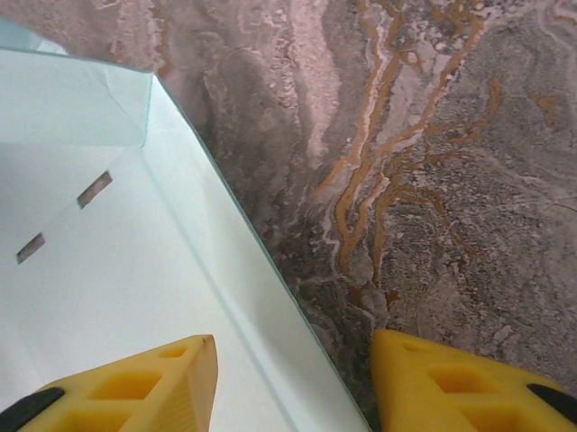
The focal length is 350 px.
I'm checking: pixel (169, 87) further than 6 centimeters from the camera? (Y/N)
Y
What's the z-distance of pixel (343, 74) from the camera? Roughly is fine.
It's about 10 centimeters away.
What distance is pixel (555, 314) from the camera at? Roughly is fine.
Depth: 9 centimeters.
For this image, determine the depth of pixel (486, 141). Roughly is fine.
Roughly 9 centimeters from the viewpoint.
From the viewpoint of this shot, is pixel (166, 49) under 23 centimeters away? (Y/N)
Y
